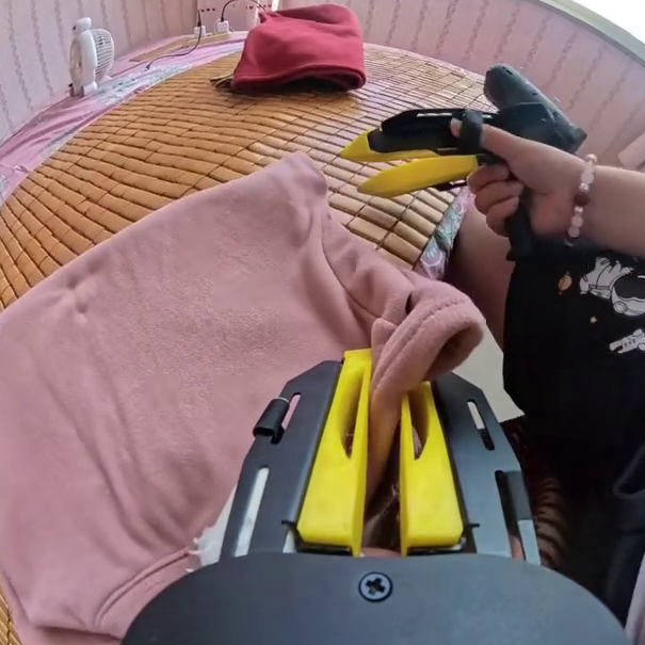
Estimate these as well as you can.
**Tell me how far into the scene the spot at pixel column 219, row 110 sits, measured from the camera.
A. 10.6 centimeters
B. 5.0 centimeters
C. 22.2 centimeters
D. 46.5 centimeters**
D

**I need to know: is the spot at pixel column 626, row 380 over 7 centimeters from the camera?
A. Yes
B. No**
A

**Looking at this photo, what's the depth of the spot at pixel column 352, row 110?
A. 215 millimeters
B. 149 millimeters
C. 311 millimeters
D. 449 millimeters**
D

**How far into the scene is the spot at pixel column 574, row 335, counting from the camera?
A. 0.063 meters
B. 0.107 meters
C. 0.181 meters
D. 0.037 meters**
C

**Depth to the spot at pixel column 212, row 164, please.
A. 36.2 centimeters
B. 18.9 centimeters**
A

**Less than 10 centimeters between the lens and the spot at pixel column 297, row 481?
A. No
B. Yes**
B

